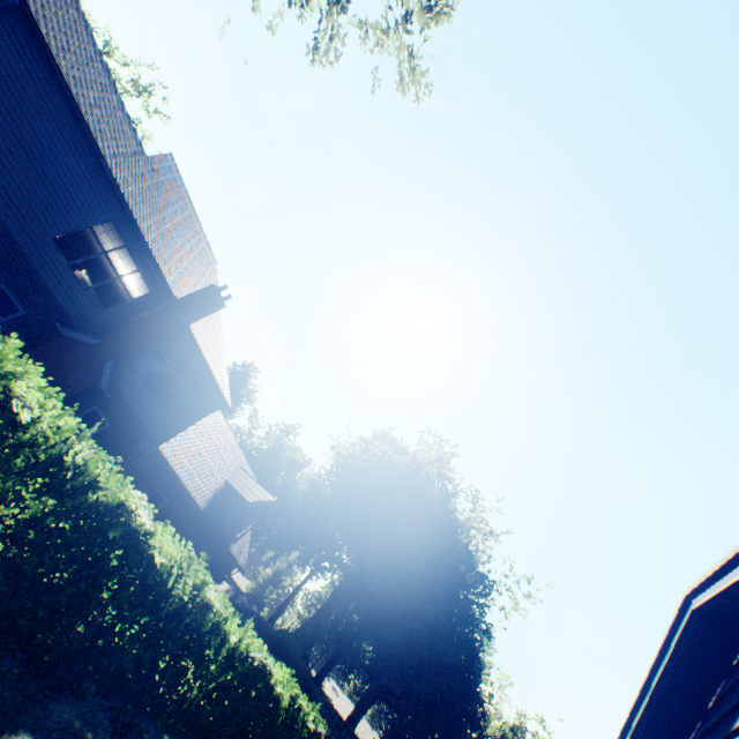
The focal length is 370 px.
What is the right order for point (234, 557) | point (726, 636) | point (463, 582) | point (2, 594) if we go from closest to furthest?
point (726, 636) < point (2, 594) < point (234, 557) < point (463, 582)

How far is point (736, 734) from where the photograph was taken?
363cm

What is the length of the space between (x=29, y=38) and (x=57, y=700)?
53.1ft

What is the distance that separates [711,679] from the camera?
4559 millimetres

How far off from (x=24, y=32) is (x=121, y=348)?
9435 mm

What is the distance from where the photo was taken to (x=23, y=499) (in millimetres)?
5395

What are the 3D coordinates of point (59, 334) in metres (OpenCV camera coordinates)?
(-10.82, -1.23, 12.89)

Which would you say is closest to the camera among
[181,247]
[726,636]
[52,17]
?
[726,636]

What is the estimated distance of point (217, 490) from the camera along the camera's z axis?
2097cm

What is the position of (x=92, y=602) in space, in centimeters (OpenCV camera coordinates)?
(-498, 419, 666)

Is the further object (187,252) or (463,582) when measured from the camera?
(463,582)

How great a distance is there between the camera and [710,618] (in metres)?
4.44

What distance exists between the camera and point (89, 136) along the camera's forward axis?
38.8ft

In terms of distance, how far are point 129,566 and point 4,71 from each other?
1393 centimetres

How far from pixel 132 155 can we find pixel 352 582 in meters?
48.6

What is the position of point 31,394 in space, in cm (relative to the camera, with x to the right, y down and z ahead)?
(-463, 34, 507)

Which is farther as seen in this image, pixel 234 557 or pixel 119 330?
pixel 234 557

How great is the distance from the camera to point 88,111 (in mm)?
11977

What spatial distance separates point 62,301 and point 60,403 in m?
9.10

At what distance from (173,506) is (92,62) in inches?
711

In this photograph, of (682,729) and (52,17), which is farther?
(52,17)

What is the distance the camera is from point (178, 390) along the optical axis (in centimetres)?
2317

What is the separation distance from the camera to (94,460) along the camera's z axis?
237 inches
